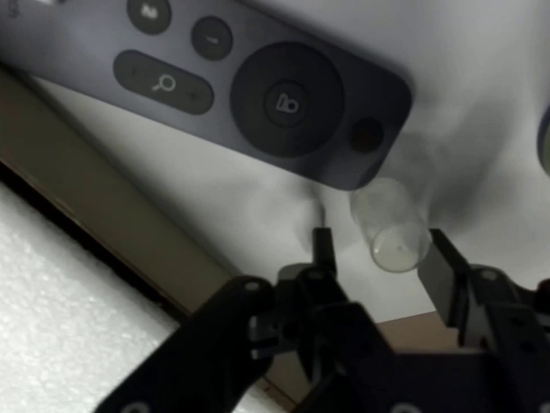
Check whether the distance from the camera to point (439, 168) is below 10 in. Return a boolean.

true

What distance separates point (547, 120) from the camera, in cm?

15.2 cm

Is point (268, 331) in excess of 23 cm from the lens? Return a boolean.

false

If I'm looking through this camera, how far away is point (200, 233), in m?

0.173 m

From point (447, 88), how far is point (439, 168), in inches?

1.2 in

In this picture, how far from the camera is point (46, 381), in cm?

13.4 cm

